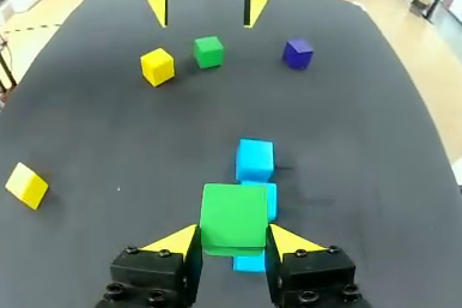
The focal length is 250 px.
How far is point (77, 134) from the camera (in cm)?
24.0
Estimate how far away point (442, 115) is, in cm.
157.0
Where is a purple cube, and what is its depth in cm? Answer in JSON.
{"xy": [296, 53], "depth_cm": 33.5}
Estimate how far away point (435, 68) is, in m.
1.991
